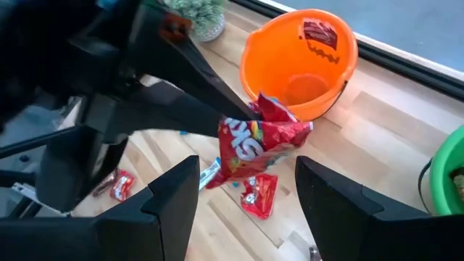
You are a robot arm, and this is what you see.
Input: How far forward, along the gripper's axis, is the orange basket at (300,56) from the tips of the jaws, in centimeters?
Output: 35.8 centimeters or so.
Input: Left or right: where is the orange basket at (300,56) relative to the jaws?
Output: That's right.
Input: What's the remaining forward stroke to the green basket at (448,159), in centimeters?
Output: About 11.8 centimeters, forward only.
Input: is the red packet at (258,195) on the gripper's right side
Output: yep
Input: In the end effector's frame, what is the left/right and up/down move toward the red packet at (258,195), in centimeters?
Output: To center the red packet at (258,195) on the tool axis, the gripper moves 3.8 centimeters to the right and 20.4 centimeters down.
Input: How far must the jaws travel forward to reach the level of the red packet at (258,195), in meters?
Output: 0.259 meters from the fingertips.
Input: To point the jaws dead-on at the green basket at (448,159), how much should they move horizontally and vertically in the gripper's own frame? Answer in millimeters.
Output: It's 212 millimeters to the right and 57 millimeters down.
